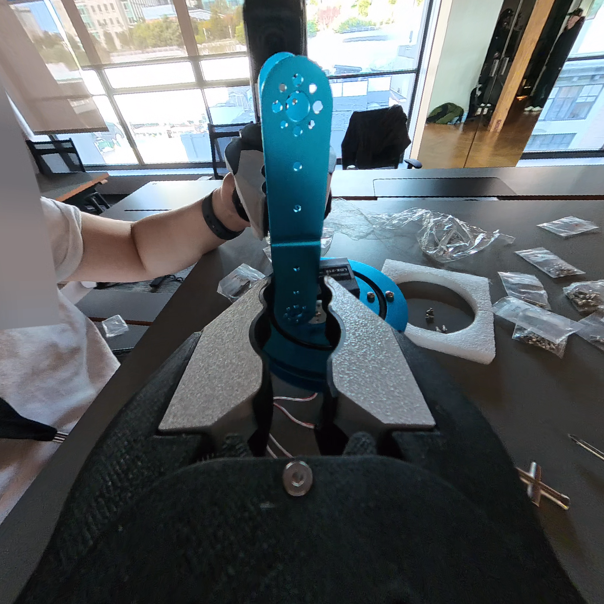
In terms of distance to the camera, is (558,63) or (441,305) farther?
(558,63)

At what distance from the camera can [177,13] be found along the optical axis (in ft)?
8.465

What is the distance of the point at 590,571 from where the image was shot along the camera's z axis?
0.139 m

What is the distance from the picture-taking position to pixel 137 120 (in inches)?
129.92

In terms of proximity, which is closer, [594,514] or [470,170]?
[594,514]

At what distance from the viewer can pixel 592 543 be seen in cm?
14.7

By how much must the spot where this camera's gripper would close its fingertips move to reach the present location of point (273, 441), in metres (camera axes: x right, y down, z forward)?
(-0.021, 0.122, 0.044)

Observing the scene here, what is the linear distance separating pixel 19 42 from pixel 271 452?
5080mm

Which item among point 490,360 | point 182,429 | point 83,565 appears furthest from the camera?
point 490,360

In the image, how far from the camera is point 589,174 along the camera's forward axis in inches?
20.07

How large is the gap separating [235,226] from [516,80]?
3147mm

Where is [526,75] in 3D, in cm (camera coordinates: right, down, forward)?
(185.6, -187.1, 209.8)

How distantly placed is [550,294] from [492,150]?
306.7cm

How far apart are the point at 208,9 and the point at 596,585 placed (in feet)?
13.293

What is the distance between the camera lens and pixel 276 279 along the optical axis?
0.452 feet

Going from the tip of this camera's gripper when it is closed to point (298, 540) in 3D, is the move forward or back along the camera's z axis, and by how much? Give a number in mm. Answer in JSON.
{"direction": "back", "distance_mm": 111}

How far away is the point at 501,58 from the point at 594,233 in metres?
2.798

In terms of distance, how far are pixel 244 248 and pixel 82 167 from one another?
9.787ft

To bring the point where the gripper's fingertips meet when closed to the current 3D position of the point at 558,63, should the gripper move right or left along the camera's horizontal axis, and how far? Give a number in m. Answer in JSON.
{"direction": "right", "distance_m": 2.027}

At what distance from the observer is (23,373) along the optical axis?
0.758ft

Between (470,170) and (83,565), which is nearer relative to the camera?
(83,565)

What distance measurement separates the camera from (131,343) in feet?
2.881

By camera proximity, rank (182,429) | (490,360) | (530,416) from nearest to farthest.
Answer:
(182,429) < (530,416) < (490,360)

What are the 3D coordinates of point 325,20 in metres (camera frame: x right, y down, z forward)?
(0.229, -2.754, 2.477)

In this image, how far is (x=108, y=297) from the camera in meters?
1.095

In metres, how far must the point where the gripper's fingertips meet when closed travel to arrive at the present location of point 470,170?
0.632

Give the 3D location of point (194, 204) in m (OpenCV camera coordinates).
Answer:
(-0.145, -0.131, 0.343)
